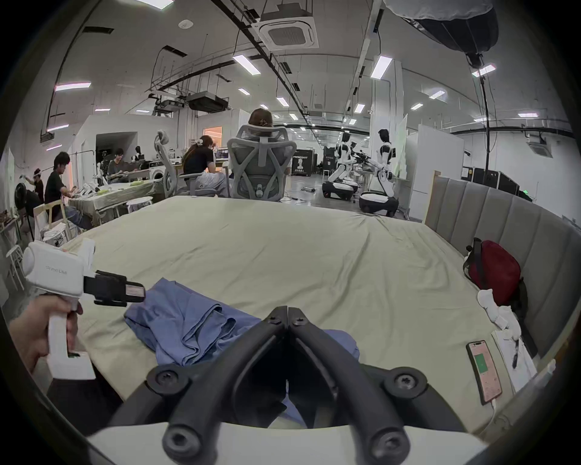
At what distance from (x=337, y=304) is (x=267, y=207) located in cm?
78.2

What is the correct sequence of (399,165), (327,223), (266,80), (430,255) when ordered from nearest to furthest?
(430,255), (327,223), (399,165), (266,80)

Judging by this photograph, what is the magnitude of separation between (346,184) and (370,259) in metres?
3.528

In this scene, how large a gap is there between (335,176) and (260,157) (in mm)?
2869

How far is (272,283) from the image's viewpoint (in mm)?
398

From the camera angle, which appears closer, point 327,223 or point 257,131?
point 327,223

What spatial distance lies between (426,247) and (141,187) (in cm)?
259.2

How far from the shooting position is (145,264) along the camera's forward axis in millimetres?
390

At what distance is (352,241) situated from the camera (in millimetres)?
649

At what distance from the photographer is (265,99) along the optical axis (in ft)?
19.867

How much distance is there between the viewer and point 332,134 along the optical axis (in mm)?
6807

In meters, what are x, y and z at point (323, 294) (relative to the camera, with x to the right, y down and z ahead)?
(0.074, 0.140, 0.372)

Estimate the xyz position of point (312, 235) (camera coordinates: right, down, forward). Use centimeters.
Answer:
(8.7, 1.0, 67.6)

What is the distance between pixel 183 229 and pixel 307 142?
769.7cm

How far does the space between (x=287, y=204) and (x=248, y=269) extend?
2.360 ft

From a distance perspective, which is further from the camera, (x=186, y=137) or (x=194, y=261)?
(x=186, y=137)

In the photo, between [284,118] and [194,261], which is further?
[284,118]

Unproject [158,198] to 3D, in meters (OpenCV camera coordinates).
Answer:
(-1.695, -0.444, 1.759)

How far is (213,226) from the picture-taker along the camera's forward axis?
2.295 ft

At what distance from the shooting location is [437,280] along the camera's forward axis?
407 mm

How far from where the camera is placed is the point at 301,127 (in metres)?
6.884

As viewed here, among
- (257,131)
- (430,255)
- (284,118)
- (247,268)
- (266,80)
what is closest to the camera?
(247,268)

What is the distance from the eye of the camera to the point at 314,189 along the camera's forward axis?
4.447m
